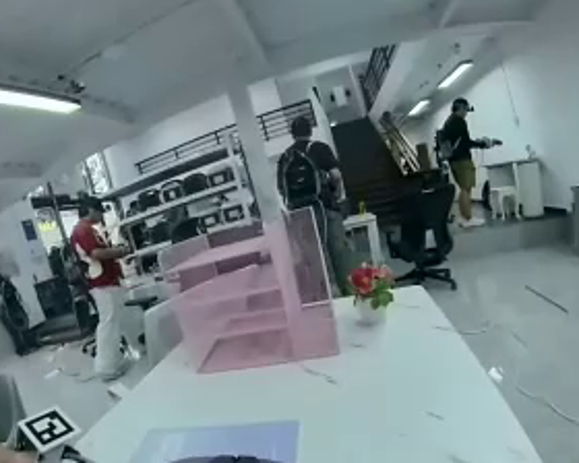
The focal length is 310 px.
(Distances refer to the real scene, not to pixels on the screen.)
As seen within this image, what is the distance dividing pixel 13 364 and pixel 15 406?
4.555 metres

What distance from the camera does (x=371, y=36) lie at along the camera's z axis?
3.508 m

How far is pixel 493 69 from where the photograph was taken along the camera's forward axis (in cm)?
421.0

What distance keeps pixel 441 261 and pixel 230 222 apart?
7.330ft

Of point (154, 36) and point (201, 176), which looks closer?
point (154, 36)

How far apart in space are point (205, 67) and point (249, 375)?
3.964 meters

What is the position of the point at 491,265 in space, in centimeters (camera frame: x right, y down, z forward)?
(218.2, 28.5, 319.7)

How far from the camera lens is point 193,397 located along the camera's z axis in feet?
1.713

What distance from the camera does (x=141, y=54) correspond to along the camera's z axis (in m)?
2.896

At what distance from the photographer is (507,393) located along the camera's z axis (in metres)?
1.281

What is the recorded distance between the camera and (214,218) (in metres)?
3.700

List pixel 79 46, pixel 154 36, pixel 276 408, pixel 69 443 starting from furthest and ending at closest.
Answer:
pixel 154 36 → pixel 79 46 → pixel 276 408 → pixel 69 443

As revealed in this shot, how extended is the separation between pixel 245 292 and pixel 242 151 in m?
3.534

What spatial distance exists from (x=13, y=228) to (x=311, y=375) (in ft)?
22.945

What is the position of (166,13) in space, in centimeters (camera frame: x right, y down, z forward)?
(-96.5, -192.7, 241.8)

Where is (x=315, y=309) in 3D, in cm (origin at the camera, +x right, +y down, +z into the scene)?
(5.3, 15.1, 61.1)

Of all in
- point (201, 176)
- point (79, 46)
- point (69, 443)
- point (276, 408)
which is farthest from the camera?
point (201, 176)

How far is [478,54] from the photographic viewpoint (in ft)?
14.465

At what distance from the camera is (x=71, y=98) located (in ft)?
8.082

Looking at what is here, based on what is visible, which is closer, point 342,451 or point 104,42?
point 342,451

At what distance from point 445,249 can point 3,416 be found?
10.176 ft

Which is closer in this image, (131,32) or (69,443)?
(69,443)

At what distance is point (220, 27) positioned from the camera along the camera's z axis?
2939mm
